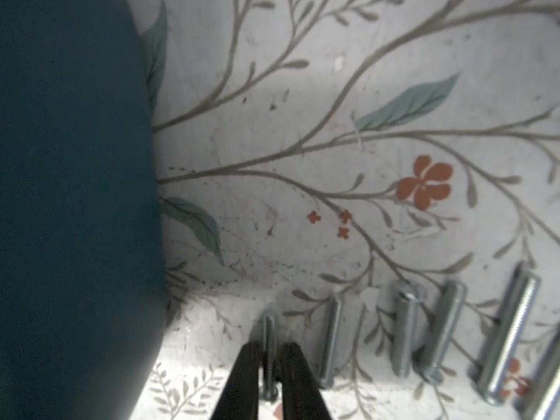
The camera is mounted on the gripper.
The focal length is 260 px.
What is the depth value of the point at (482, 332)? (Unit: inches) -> approximately 3.6 inches
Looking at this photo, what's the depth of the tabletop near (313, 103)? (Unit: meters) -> approximately 0.077 meters
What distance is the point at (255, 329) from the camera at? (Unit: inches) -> approximately 3.7 inches
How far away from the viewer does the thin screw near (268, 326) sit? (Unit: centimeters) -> approximately 9.3 centimeters
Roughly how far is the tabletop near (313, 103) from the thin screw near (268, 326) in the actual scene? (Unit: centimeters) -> approximately 7.2 centimeters
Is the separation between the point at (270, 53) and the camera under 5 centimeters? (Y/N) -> N
